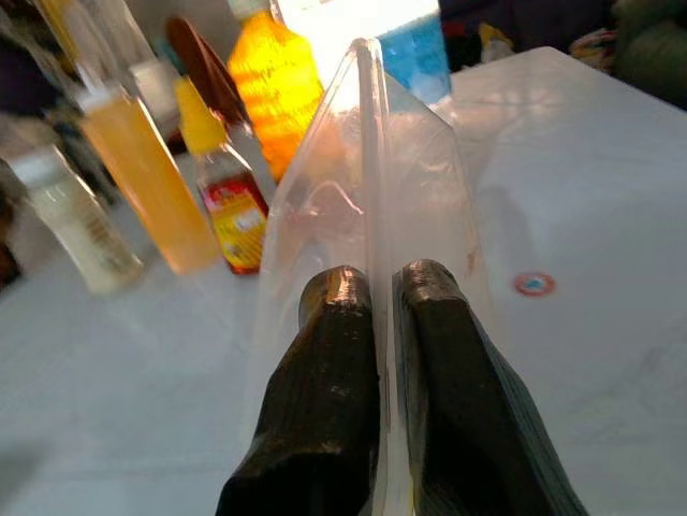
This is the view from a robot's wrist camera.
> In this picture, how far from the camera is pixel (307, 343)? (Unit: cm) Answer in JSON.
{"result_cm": 6.6}
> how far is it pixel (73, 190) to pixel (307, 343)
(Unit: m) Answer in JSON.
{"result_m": 0.400}
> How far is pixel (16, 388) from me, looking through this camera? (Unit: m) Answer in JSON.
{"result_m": 0.351}
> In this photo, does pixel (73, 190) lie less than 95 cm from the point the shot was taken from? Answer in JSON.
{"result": true}
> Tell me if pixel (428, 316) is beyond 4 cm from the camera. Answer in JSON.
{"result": true}
